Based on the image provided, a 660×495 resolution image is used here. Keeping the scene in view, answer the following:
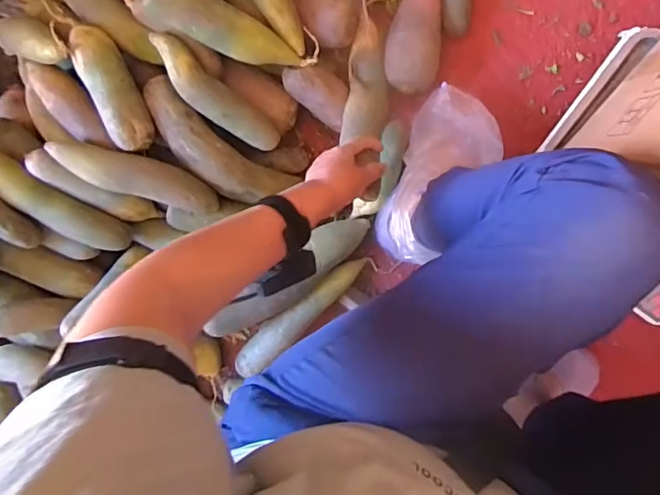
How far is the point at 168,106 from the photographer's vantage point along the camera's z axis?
62.8 cm

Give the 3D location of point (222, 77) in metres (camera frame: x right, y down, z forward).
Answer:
(-0.143, -0.233, 0.648)

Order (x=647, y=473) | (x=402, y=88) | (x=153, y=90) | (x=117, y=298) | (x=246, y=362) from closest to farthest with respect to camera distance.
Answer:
(x=117, y=298), (x=647, y=473), (x=153, y=90), (x=402, y=88), (x=246, y=362)

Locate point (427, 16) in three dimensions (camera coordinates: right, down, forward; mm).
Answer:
(140, -331, 653)

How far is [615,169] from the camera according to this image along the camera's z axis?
1.065 ft

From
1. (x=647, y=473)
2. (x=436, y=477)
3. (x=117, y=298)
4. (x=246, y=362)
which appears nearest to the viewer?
(x=436, y=477)

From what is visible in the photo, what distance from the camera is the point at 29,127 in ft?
2.253

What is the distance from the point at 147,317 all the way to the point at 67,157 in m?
0.352

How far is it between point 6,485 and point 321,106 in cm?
58.5

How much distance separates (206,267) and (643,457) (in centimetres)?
51.3

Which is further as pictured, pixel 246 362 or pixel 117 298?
pixel 246 362

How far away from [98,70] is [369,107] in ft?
1.157

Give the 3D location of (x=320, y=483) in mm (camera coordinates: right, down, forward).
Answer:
(-3, 114, 260)

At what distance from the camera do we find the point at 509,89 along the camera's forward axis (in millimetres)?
722

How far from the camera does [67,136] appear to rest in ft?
2.211

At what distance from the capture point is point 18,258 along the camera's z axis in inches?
26.42

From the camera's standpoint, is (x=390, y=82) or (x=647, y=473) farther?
(x=390, y=82)

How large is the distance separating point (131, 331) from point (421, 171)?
428mm

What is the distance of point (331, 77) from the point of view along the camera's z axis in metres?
0.684

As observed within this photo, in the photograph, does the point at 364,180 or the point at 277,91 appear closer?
the point at 364,180

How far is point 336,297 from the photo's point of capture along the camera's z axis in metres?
0.768

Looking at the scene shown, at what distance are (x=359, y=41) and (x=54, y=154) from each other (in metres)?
0.425

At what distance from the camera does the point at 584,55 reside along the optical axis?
0.705 metres
